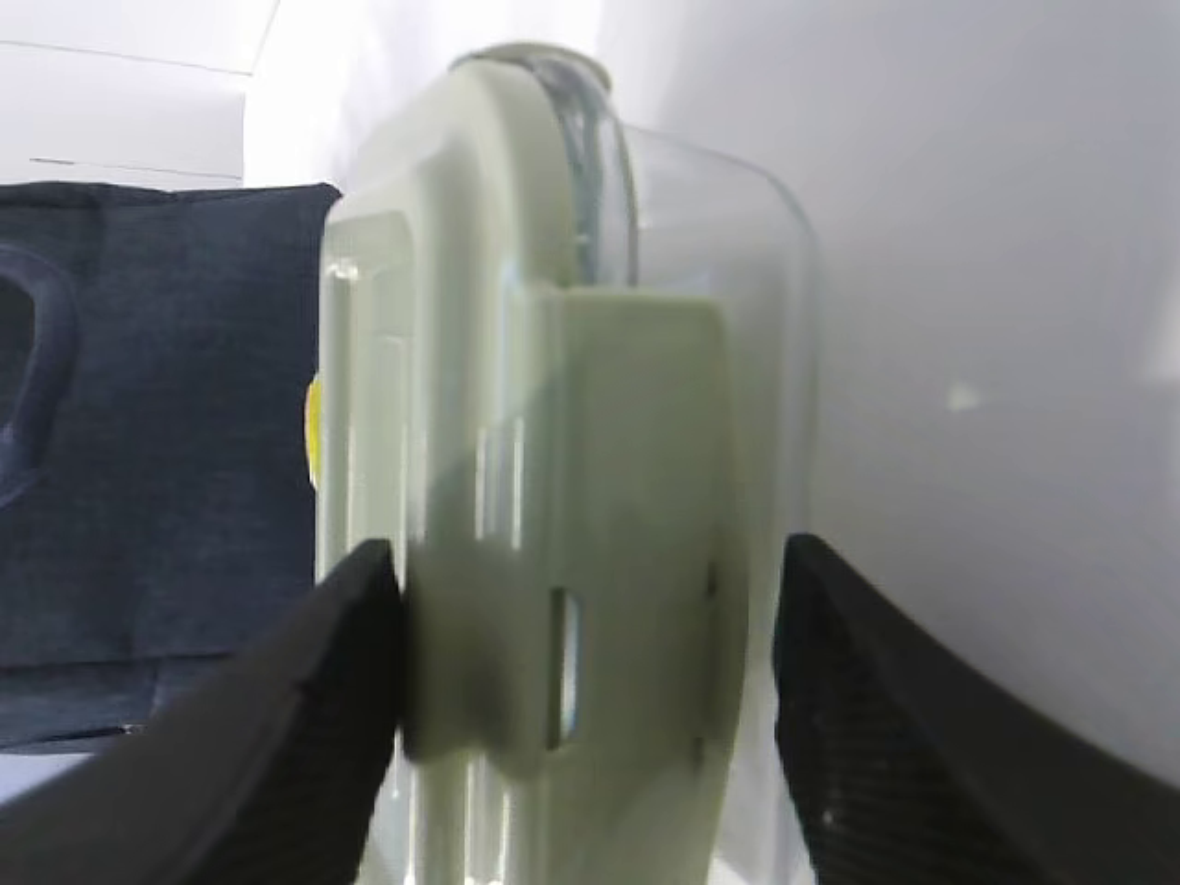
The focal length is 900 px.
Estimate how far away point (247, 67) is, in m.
0.806
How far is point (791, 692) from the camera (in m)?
0.107
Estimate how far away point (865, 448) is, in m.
0.130
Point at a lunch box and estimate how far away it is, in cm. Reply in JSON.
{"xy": [554, 461], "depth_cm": 8.9}
